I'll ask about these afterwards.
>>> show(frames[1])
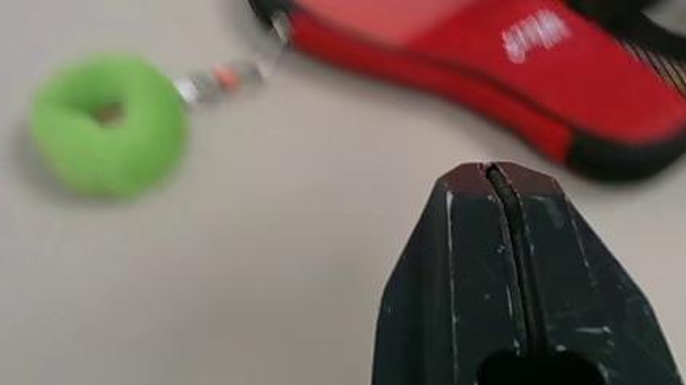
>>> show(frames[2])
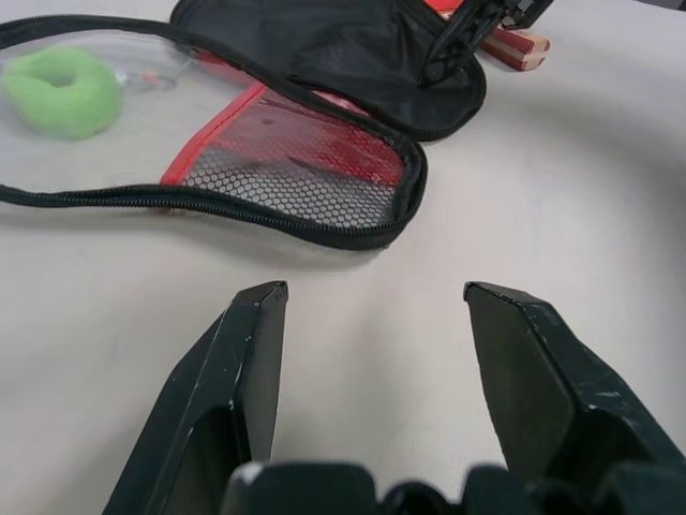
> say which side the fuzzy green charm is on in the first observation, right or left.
Left
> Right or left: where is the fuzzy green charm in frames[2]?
Left
